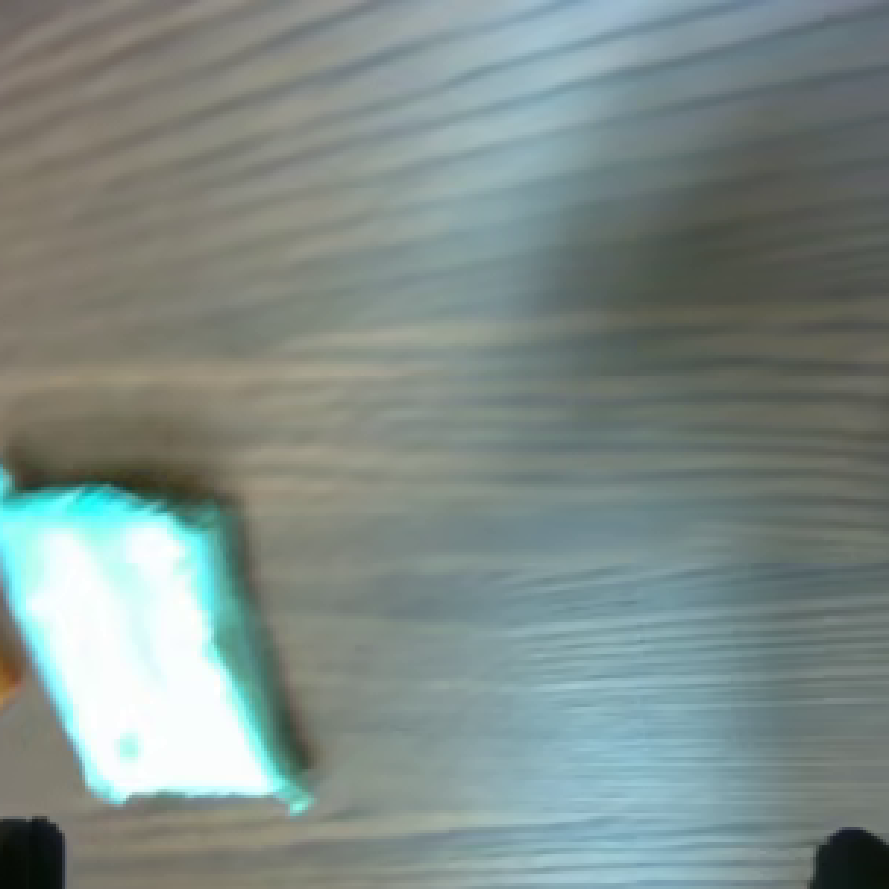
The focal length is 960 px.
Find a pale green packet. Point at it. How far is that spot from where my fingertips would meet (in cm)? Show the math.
Where the fingertips would meet: at (438, 874), depth ≈ 9.5 cm
Pale green packet: at (118, 561), depth ≈ 26.9 cm
Ahead = object depth - fingertip depth = 26.9 - 9.5 = 17.4 cm
Right of the fingertips ≈ -9.1 cm
Down from the fingertips ≈ -2.4 cm
Distance = √(ahead² + right² + down²) = √(17.4² + (-9.1)² + (-2.4)²) = 19.8 cm
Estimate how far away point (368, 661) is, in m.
0.30
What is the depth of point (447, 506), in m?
0.27
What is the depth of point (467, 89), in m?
0.22
